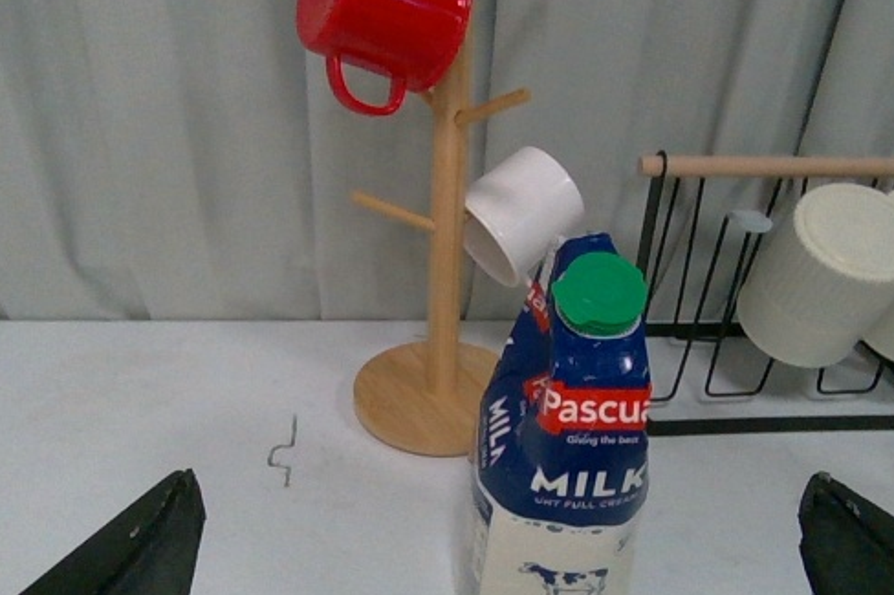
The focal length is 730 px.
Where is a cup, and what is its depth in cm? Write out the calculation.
Pixel: (524, 204)
Opposite edges: (471, 257), (562, 169)
Size in the image = sqrt((562 - 471)^2 + (257 - 169)^2) = 127 px
True size: about 8.2 cm
Distance = focal length * true size / size in the image = 730 * 8.2 / 127 = 47.1 cm
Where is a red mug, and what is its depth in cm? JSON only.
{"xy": [381, 10], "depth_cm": 35.3}
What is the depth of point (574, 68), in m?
0.49
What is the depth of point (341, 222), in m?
0.55
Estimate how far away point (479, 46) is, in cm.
48.3
